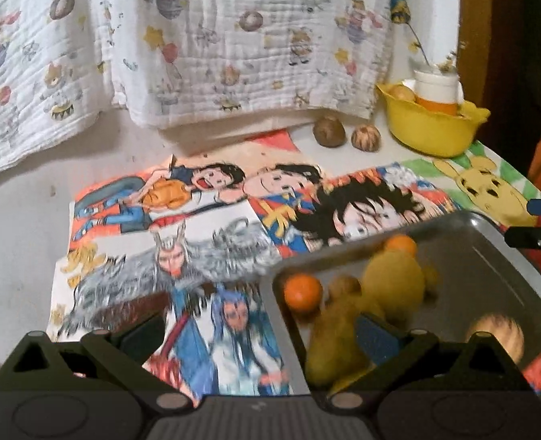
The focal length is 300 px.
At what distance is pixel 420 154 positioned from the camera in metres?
0.50

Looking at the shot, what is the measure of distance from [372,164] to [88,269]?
1.425ft

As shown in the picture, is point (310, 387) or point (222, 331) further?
point (222, 331)

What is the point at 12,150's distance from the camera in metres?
0.31

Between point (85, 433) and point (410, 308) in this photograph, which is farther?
point (410, 308)

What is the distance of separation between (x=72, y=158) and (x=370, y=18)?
541 millimetres

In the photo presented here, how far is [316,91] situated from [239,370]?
43.4 centimetres

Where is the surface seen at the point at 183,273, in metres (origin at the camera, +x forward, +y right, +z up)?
(0.292, -0.089, -0.054)

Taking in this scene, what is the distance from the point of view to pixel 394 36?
479 mm

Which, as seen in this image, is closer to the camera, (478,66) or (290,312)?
(290,312)

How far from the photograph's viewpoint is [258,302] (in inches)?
10.28

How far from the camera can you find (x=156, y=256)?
311 millimetres

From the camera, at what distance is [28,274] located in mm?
439

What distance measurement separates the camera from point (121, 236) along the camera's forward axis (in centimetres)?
33.0

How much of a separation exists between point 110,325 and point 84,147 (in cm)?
30.1

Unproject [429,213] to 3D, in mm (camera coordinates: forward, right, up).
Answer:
(359, 213, 12)

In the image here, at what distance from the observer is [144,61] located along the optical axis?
0.30 m

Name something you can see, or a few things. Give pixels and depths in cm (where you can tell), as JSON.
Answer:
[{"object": "brown-striped round fruit", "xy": [498, 334]}, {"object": "metal tray", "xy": [514, 253]}, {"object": "cartoon drawings", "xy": [184, 253], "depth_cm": 31.6}, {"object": "small orange", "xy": [303, 292], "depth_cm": 24.6}]
